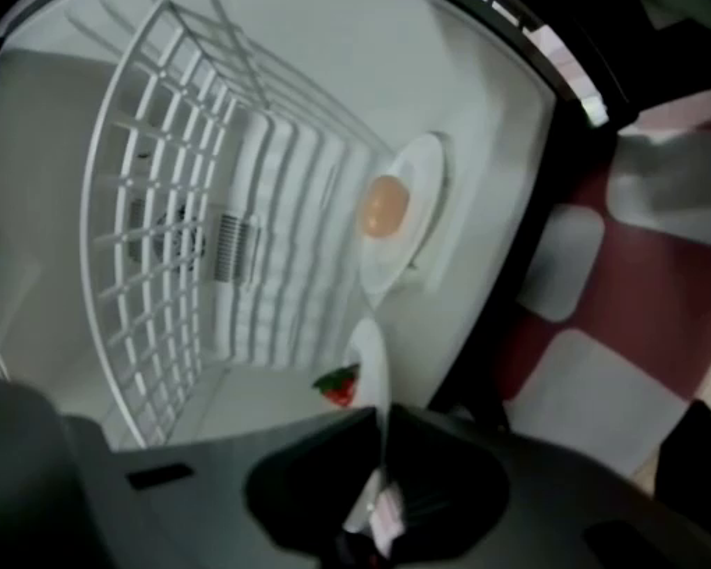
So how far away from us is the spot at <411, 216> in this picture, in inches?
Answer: 6.3
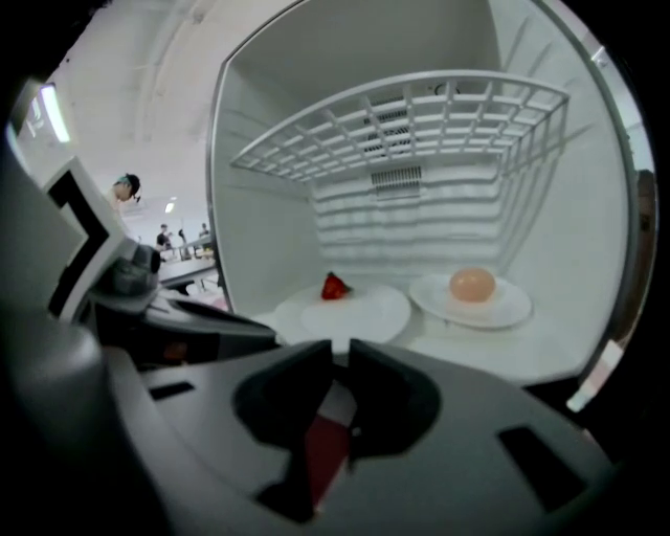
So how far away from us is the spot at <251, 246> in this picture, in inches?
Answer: 7.9
